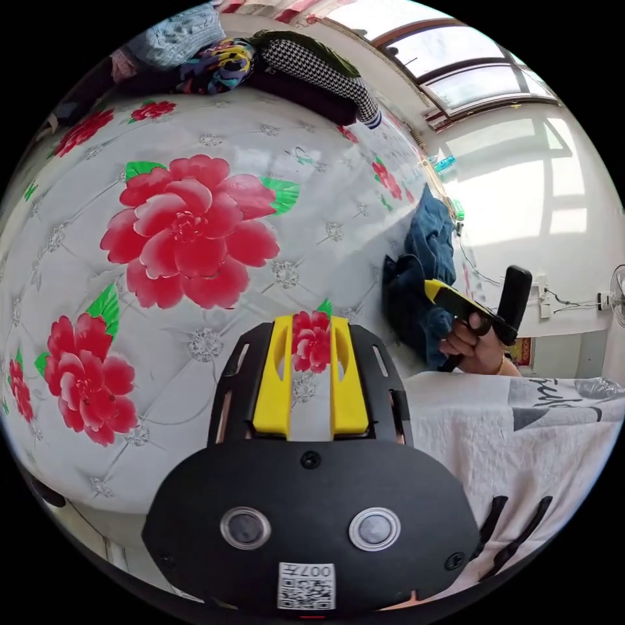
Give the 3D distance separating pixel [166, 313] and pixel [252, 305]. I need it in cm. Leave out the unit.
7.9

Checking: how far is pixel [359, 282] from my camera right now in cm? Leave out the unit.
25.5

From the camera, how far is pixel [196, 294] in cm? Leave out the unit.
14.0

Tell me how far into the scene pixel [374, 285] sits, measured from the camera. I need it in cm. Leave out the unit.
27.5

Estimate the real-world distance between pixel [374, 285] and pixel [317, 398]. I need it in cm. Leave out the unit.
18.5

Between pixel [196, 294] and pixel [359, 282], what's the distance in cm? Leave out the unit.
20.4

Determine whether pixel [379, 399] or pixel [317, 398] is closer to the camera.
pixel [379, 399]

